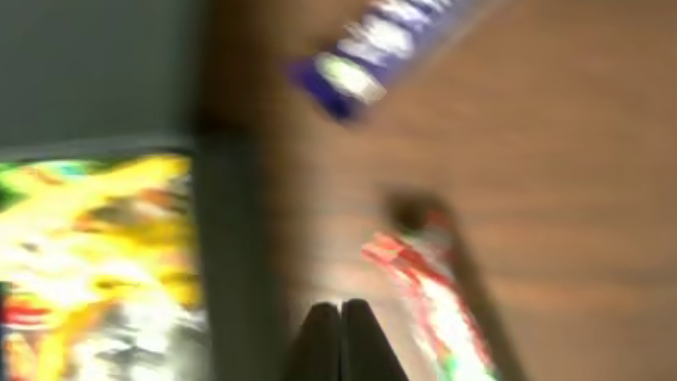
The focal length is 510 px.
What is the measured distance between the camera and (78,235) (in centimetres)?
21.8

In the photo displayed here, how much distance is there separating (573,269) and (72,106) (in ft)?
0.757

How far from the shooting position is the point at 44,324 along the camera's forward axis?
0.254 meters

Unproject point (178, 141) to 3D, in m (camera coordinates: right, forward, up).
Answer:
(-0.056, 0.177, 0.017)

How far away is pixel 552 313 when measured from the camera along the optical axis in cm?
25.0

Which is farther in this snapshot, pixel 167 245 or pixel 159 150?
pixel 167 245

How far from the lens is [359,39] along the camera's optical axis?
0.219m

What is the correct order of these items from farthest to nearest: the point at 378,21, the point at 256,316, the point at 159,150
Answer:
the point at 256,316 → the point at 378,21 → the point at 159,150

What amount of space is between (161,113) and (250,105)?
79mm

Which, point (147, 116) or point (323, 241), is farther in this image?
point (323, 241)

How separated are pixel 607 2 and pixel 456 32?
0.221 ft

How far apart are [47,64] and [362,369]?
0.194m

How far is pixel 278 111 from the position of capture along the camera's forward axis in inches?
9.87

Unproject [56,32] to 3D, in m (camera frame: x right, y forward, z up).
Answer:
(-0.118, 0.205, 0.066)

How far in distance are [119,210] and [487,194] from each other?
0.170 metres

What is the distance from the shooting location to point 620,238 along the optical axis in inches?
9.41

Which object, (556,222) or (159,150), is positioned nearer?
(159,150)

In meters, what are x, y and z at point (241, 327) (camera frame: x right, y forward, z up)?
(-0.042, 0.220, -0.058)

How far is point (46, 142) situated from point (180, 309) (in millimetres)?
88

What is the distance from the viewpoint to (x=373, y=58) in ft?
0.712

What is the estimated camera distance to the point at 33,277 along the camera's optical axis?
22.0 cm

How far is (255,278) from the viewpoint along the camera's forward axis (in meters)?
0.243

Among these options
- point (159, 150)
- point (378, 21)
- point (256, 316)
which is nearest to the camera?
point (159, 150)
